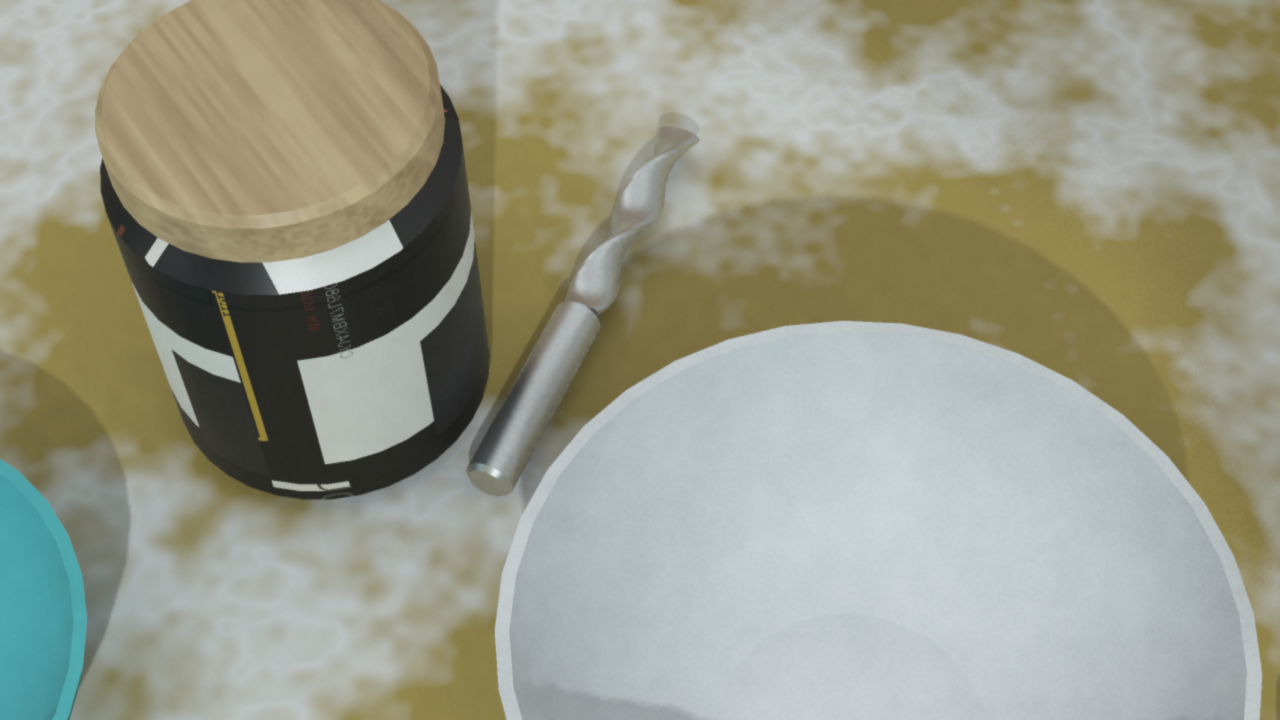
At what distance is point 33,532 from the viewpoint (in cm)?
43.6

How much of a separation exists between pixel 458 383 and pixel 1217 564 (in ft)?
0.60

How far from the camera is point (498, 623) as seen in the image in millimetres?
385

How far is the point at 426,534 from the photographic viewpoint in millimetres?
465

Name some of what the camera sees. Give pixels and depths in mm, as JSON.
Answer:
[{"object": "jar", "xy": [298, 238], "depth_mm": 390}]

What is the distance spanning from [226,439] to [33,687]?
72 mm

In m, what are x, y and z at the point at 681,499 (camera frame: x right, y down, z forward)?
(0.010, 0.033, 0.438)

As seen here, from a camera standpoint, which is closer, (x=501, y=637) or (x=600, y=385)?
(x=501, y=637)

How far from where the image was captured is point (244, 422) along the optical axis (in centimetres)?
44.1

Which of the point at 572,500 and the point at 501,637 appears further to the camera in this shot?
the point at 572,500

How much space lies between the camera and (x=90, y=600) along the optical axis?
0.46 metres

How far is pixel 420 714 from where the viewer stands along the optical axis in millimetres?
436

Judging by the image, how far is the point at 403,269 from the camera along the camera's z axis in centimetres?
41.0

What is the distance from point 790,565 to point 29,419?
202 millimetres

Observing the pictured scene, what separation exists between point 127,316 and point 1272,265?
0.31m

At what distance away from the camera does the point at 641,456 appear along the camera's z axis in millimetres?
427

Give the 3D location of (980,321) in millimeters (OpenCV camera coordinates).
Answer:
(92, -10, 503)

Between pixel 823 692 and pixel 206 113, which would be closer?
pixel 206 113
